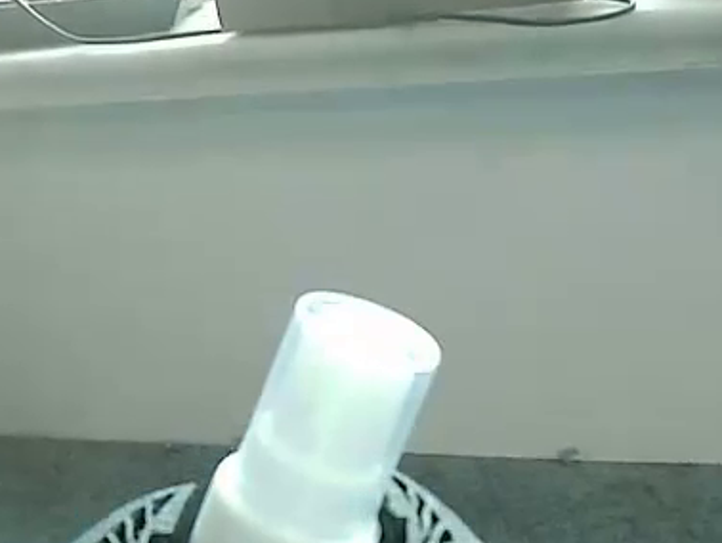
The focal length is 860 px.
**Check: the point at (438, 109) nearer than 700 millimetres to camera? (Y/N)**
Y

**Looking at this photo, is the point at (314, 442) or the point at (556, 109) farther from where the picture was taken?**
the point at (556, 109)

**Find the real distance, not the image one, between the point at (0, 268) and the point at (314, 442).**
507 millimetres

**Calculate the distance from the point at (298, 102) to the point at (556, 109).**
135 millimetres

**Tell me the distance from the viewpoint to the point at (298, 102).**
473 millimetres

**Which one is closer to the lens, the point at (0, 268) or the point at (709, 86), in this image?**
the point at (709, 86)

